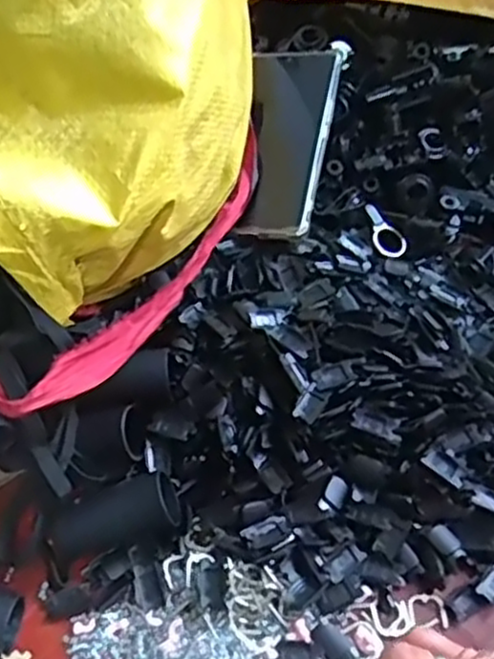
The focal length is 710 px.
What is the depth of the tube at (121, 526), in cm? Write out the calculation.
Endpoints: (49, 544), (176, 493)
True size ≈ 7.4 cm
Size in pixels = √((176 - 49)² + (544 - 493)²) = 137 px
Depth = focal length × true size / size in pixels = 710 × 7.4 / 137 = 38.4 cm
